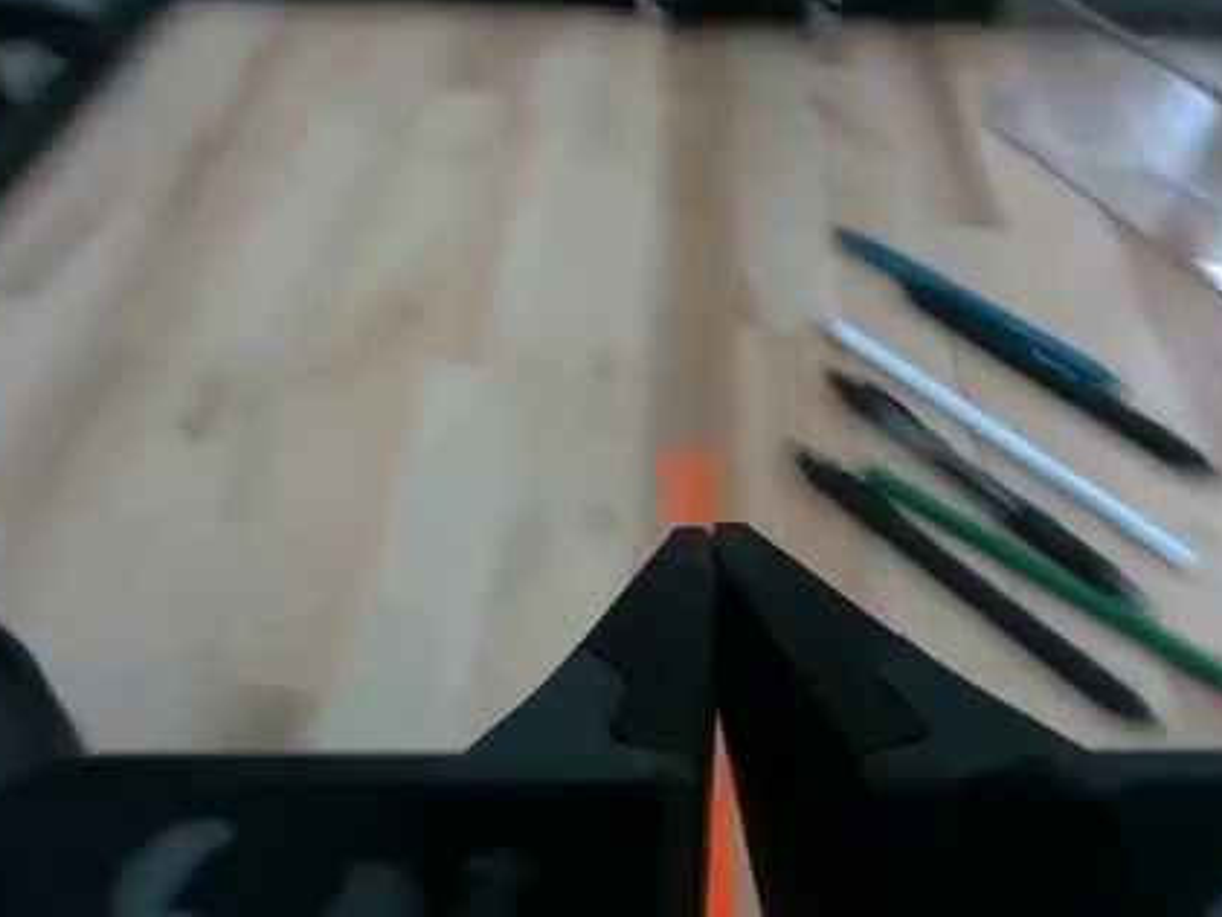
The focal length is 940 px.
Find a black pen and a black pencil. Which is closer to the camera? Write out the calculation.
Black pen: pixel (831, 480), depth ≈ 34.5 cm
Black pencil: pixel (968, 323), depth ≈ 40.6 cm
Comparison: 34.5 < 40.6
Answer: black pen
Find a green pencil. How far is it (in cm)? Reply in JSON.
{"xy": [1026, 564], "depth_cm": 32.3}
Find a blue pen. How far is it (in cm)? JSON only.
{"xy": [878, 253], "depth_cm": 43.7}
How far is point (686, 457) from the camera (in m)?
0.359
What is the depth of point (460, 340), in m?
0.401
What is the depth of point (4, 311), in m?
0.408
